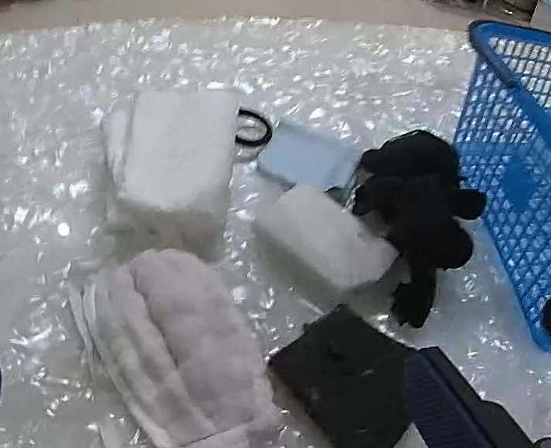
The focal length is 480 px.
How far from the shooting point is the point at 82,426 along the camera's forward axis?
24.0 cm

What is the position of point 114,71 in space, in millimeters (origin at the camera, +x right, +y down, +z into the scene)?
(-160, -155, 447)

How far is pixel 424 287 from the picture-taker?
12.15 inches

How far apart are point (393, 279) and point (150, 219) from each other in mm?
175

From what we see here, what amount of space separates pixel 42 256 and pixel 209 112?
16.6 centimetres

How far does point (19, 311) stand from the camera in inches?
10.89

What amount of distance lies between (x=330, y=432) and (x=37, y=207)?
0.261 meters

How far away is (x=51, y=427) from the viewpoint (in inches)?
9.28

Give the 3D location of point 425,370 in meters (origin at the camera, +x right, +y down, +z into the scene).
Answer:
(0.035, 0.033, 0.103)

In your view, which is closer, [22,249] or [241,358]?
[241,358]

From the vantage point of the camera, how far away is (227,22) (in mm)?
531

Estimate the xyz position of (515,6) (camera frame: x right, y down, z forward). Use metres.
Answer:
(1.084, -0.912, 1.741)

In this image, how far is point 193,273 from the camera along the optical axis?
0.966 ft

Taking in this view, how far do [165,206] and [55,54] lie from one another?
0.935 feet

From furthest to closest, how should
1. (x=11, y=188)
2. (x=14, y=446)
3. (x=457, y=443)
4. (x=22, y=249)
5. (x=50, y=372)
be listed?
(x=11, y=188) → (x=22, y=249) → (x=50, y=372) → (x=14, y=446) → (x=457, y=443)

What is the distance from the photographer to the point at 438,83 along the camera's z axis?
509mm

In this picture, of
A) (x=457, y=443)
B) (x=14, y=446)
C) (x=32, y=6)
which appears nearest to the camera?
(x=457, y=443)

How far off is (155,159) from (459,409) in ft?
0.918

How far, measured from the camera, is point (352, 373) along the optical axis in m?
0.276

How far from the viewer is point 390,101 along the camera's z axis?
1.542 feet

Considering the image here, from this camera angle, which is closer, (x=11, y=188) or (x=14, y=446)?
(x=14, y=446)

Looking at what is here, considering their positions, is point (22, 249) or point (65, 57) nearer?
point (22, 249)

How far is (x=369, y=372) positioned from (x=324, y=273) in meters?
0.071
